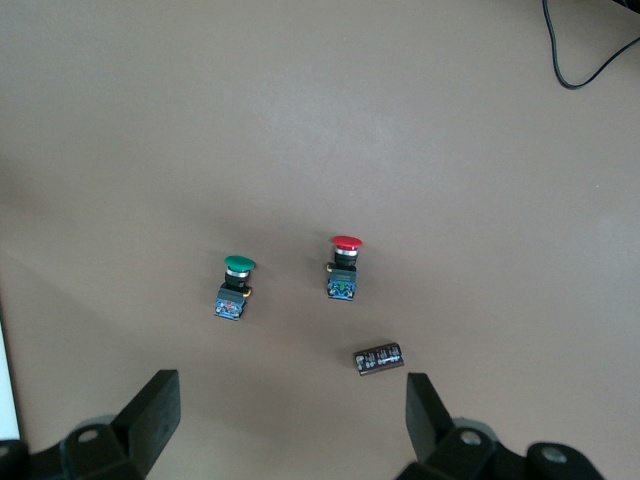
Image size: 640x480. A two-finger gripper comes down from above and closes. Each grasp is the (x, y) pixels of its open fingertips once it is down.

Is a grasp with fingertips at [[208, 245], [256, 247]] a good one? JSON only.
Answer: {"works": false, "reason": "misses"}

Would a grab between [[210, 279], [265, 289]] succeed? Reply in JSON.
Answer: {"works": true}

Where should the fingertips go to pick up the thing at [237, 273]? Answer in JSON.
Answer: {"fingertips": [[215, 280], [258, 291]]}

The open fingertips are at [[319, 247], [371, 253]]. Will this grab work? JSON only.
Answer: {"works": true}

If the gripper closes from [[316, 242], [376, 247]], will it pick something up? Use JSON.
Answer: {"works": true}

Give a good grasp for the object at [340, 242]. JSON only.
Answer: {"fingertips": [[319, 263], [363, 268]]}

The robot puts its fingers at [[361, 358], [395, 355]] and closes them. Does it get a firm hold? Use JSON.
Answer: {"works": false, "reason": "too_narrow"}

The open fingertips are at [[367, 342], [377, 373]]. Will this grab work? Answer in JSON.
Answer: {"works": true}

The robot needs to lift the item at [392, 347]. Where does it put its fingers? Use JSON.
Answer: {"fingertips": [[350, 369], [408, 346]]}

